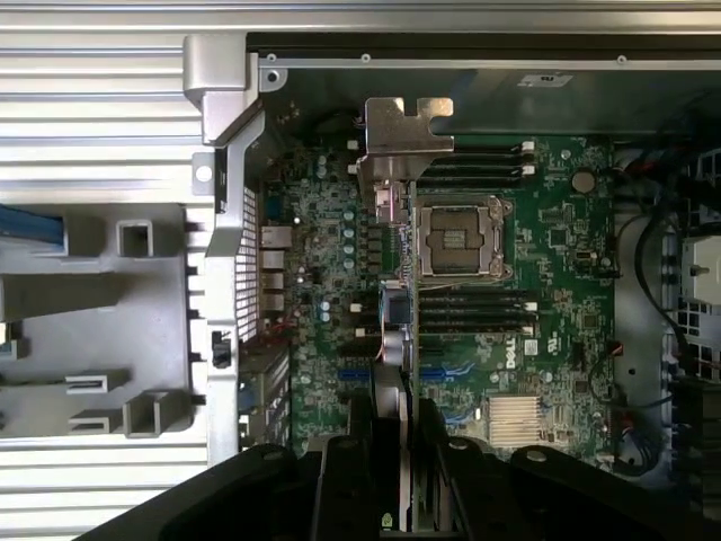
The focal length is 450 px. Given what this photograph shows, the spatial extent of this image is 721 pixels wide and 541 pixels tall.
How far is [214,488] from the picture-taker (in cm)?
9.1

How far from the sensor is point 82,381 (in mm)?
380

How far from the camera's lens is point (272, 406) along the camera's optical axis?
306 mm

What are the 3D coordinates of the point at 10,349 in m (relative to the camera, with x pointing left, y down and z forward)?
(0.307, 0.065, 0.385)

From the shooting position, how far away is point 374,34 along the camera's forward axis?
0.23m

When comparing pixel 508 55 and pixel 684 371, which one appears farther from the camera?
pixel 684 371

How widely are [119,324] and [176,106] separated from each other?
0.20m

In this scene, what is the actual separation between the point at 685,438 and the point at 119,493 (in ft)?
1.57

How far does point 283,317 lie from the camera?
0.37 meters

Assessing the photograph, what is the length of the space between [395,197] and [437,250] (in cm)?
22.5

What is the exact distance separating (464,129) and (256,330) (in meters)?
0.24

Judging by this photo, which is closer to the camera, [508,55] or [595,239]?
[508,55]

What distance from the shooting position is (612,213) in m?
0.39

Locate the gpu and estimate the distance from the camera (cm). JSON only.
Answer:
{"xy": [392, 338], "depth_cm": 16.7}

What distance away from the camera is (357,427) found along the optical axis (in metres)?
0.13

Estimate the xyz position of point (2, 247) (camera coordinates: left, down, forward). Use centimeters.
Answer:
(31.6, -2.4, 38.8)

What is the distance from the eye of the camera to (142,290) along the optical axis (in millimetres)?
399

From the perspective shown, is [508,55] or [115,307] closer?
[508,55]
